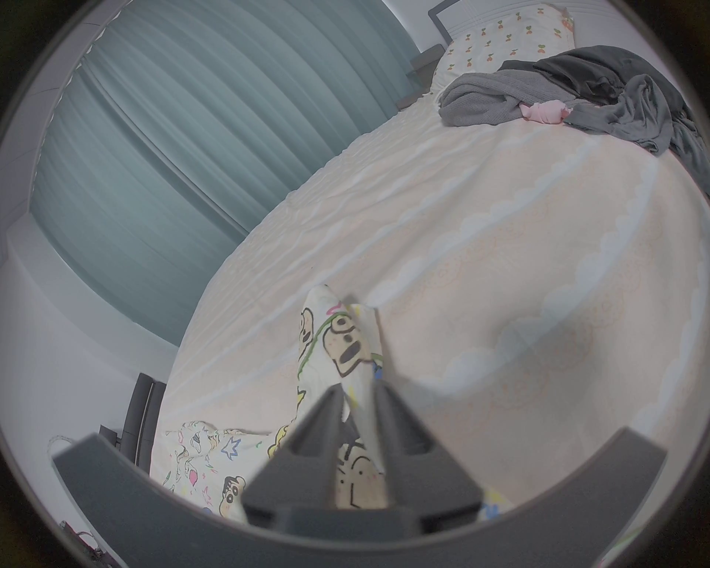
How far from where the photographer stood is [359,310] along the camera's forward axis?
12.2cm

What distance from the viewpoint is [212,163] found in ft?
2.811

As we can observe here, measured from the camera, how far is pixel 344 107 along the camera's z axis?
0.870m

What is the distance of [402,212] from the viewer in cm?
18.9

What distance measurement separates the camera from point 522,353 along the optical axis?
2.64 inches

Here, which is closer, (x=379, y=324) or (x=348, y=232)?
(x=379, y=324)

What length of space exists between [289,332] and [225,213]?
127.0 centimetres

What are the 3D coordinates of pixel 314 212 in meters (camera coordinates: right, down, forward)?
(-0.083, -0.152, 0.382)

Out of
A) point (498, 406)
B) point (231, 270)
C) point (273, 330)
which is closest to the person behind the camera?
point (498, 406)

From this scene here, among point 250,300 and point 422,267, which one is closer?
point 422,267

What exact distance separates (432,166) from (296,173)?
42.50 inches

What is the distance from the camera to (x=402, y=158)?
289mm

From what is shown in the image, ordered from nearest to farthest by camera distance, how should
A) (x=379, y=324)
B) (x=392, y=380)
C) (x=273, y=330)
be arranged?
(x=392, y=380)
(x=379, y=324)
(x=273, y=330)

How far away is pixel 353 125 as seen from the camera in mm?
942

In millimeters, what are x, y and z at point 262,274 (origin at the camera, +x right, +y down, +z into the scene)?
(-184, -20, 360)

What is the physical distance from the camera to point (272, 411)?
13.8cm

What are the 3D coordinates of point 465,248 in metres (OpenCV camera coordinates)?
(0.076, -0.025, 0.118)

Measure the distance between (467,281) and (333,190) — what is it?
1.247 feet

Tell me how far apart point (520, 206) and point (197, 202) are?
4.891 ft

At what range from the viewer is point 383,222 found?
200 mm

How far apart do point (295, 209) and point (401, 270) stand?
485 millimetres

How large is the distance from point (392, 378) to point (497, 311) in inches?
2.67

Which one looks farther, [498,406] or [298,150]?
[298,150]
